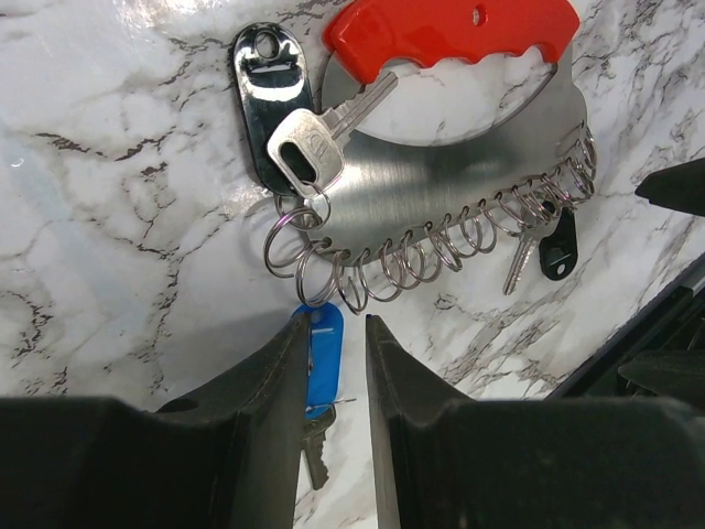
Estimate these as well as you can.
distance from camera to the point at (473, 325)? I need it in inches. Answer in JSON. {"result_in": 8.5}
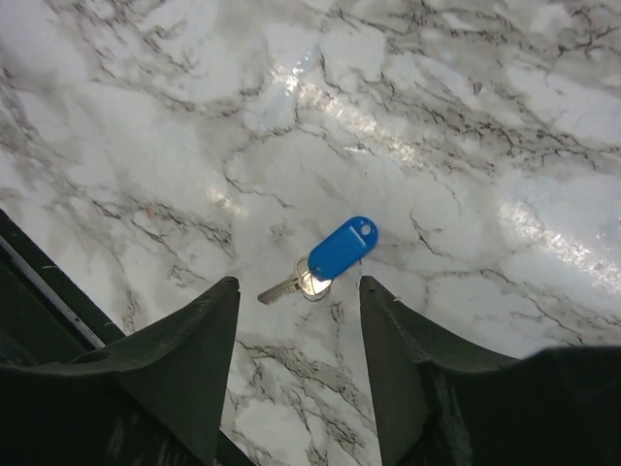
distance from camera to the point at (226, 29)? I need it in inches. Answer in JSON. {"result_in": 10.0}
